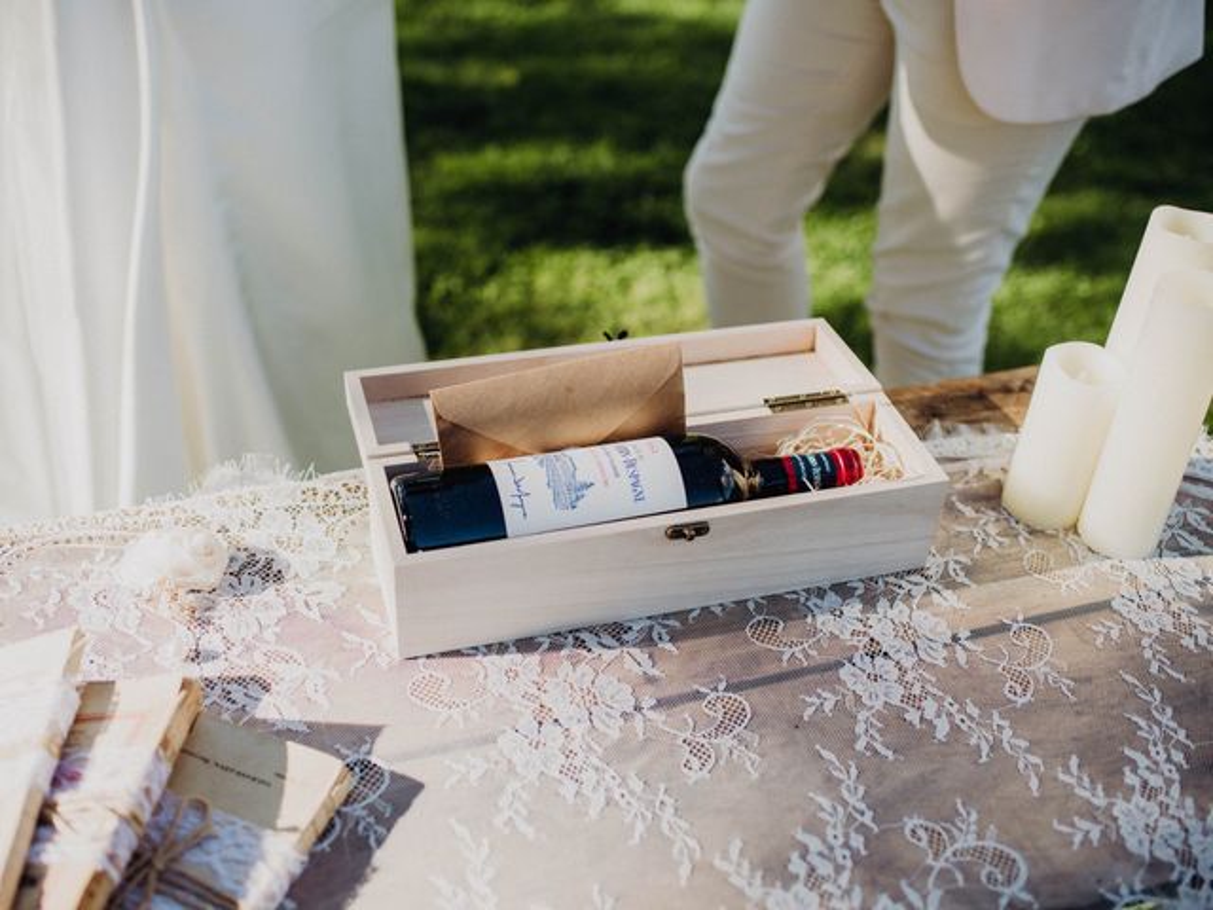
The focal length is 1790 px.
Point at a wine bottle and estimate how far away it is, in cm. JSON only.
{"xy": [599, 486], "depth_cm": 106.2}
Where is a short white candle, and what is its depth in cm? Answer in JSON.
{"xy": [1062, 435], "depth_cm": 115.7}
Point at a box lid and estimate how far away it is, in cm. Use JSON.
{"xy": [706, 376], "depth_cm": 124.5}
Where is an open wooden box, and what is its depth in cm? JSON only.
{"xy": [652, 546], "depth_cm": 107.4}
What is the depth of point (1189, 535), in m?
1.20
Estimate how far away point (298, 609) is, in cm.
111.4
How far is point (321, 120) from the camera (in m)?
1.55
